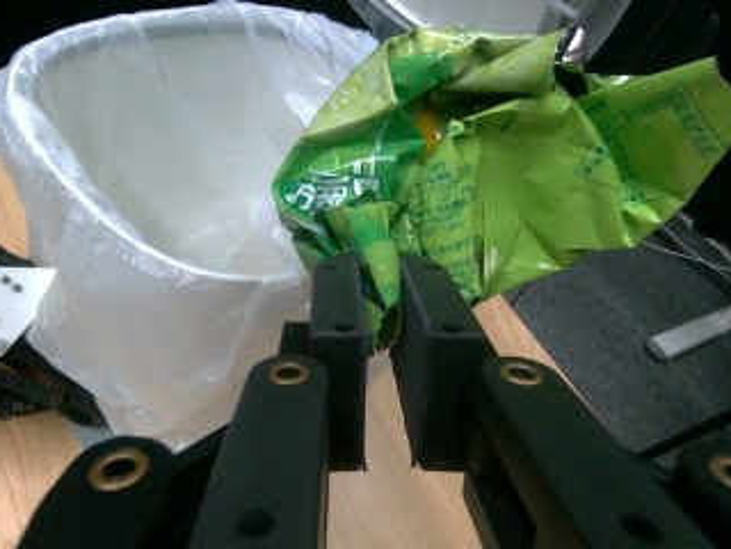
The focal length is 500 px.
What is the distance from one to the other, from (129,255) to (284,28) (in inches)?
8.00

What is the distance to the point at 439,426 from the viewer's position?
8.1 centimetres

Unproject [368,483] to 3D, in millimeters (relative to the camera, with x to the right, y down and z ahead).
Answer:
(2, 159, 380)

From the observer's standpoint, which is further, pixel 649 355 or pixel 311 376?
pixel 649 355

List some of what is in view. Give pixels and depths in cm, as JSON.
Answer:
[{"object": "open bin", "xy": [149, 172], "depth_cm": 32.3}, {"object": "wrapper", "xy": [505, 172], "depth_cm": 13.1}]

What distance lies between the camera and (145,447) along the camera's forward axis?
5.7cm

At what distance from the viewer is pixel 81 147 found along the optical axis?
0.835 feet

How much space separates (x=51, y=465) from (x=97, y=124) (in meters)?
0.228

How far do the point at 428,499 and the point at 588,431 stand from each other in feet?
1.185

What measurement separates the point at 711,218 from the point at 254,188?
2.126m

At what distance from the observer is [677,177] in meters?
0.128

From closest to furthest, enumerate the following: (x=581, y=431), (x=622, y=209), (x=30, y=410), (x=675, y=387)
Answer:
1. (x=581, y=431)
2. (x=622, y=209)
3. (x=30, y=410)
4. (x=675, y=387)

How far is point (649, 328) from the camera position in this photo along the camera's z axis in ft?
5.181

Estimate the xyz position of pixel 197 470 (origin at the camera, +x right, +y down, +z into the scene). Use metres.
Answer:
(-0.022, 0.026, 0.063)

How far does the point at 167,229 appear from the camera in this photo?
0.375 meters

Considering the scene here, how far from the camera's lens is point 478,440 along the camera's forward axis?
75mm

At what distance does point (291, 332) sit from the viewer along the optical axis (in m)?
0.092

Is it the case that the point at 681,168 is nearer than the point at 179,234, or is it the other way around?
the point at 681,168
